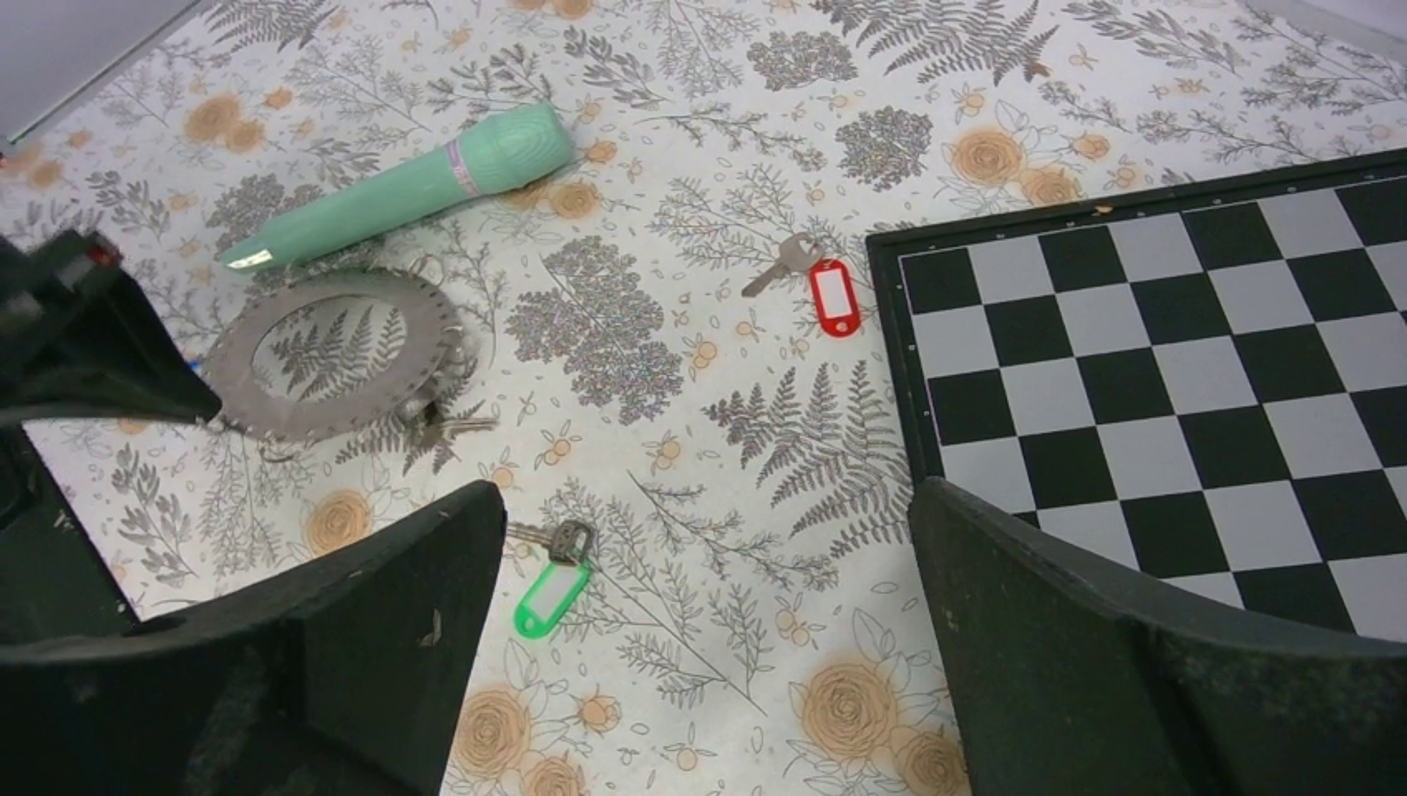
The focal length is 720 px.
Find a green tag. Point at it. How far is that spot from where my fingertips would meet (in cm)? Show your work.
Where the fingertips would meet: pixel (706, 494), depth ≈ 14.9 cm
Green tag: pixel (550, 597), depth ≈ 36.3 cm
Forward = object depth - fingertip depth = 36.3 - 14.9 = 21.4 cm
Right of the fingertips ≈ -8.0 cm
Down from the fingertips ≈ 7.9 cm
Straight-line distance = sqrt(forward^2 + right^2 + down^2) = sqrt(21.4^2 + (-8.0)^2 + 7.9^2) = 24.2 cm
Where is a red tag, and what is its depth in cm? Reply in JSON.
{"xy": [833, 291], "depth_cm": 39.9}
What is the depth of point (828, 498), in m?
0.360
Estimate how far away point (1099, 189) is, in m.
0.399
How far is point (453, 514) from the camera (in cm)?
12.1
